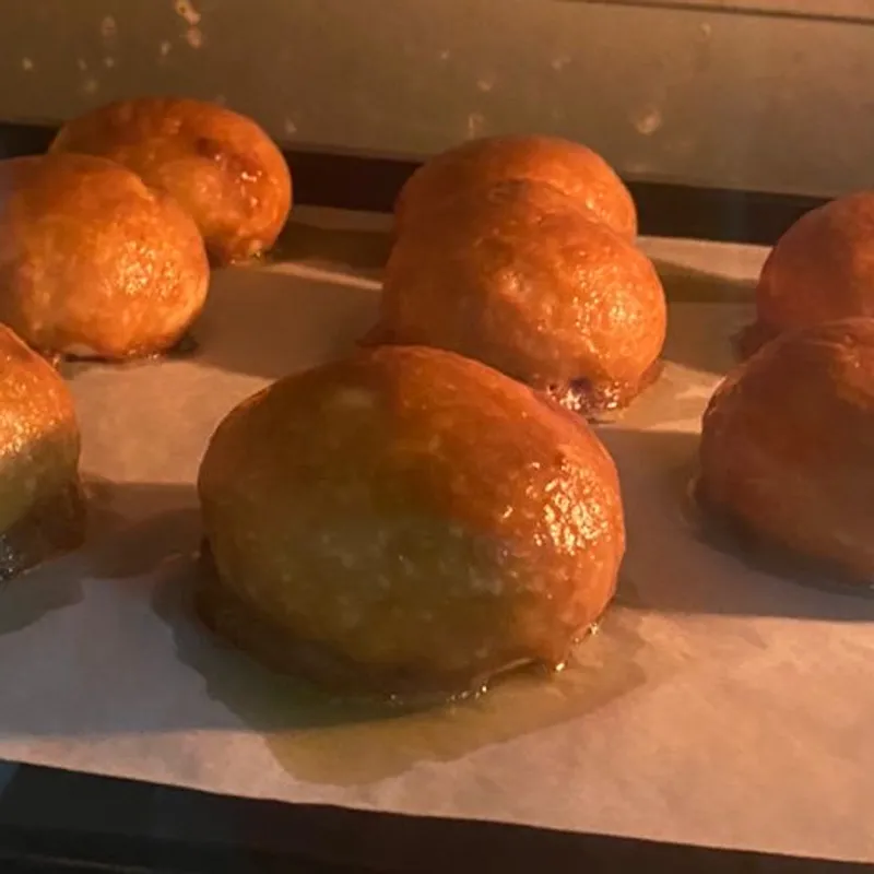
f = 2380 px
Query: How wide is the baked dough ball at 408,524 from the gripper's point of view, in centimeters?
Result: 8.0cm
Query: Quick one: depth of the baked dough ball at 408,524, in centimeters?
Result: 45.0cm
